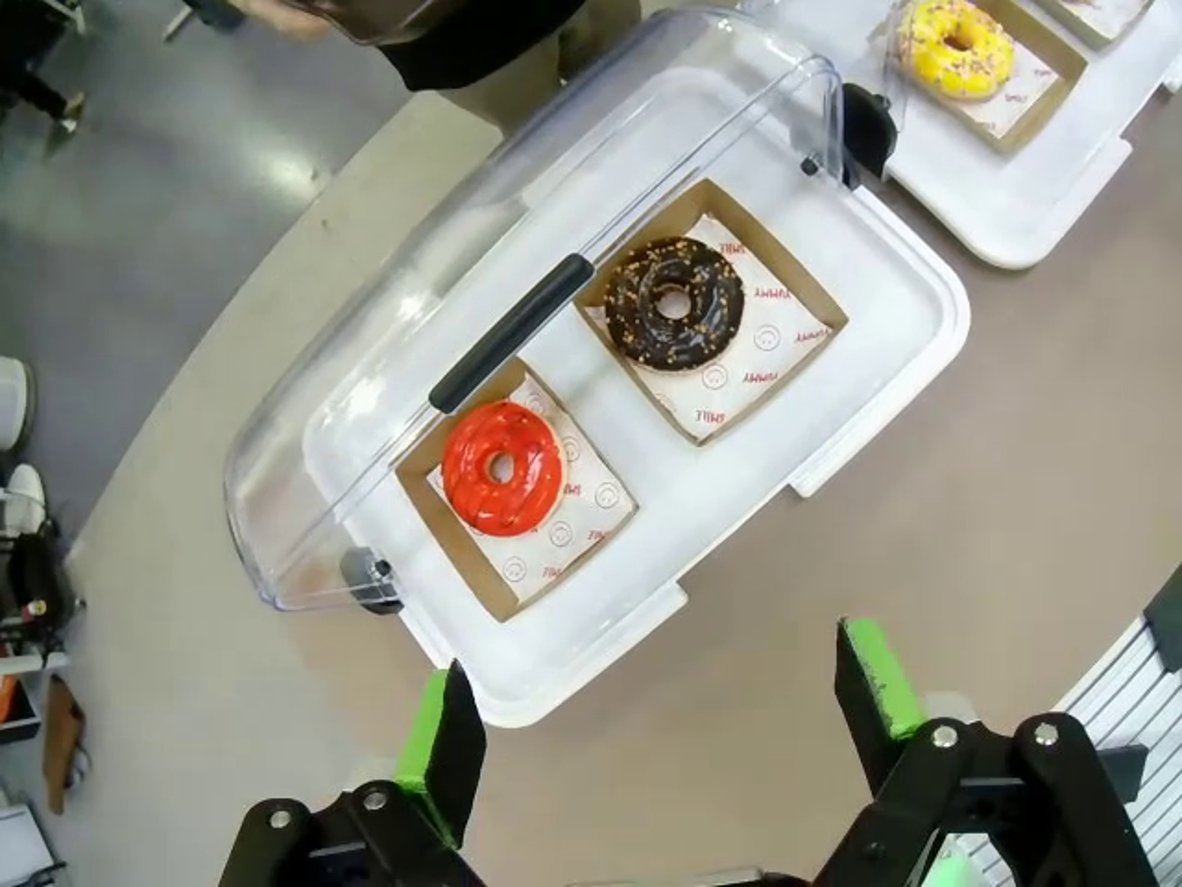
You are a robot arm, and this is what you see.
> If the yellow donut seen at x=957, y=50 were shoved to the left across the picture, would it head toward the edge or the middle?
the middle
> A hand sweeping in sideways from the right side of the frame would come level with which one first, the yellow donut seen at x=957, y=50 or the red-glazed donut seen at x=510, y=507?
the yellow donut
